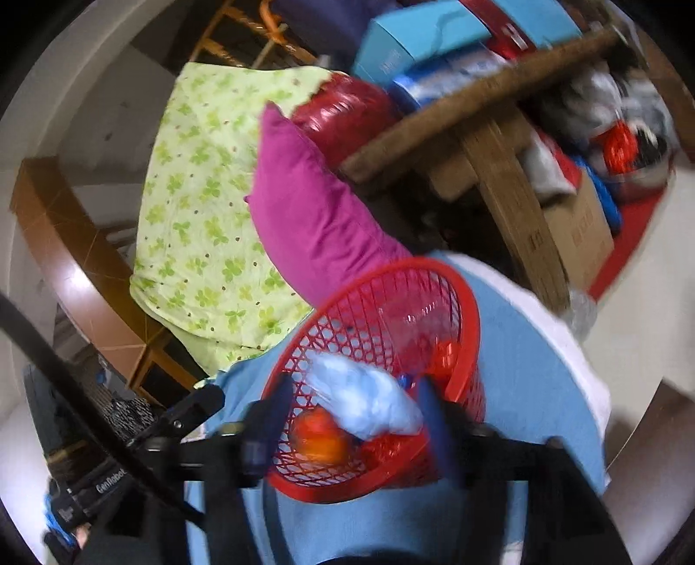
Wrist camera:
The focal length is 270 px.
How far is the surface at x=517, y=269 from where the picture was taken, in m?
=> approx. 0.476 meters
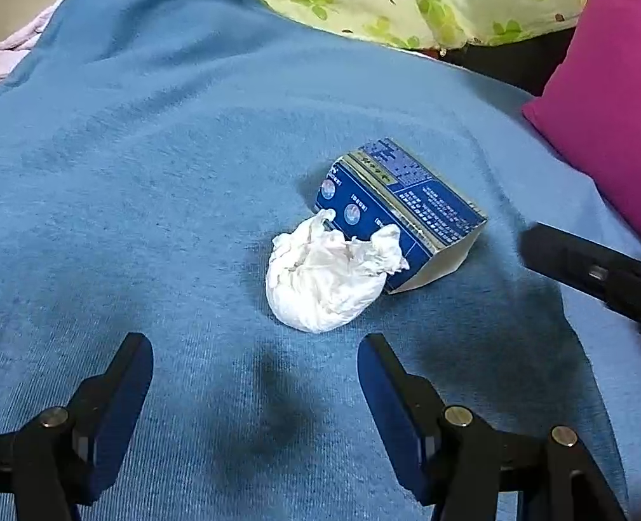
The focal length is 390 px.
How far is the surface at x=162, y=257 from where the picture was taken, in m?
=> approx. 0.197 meters
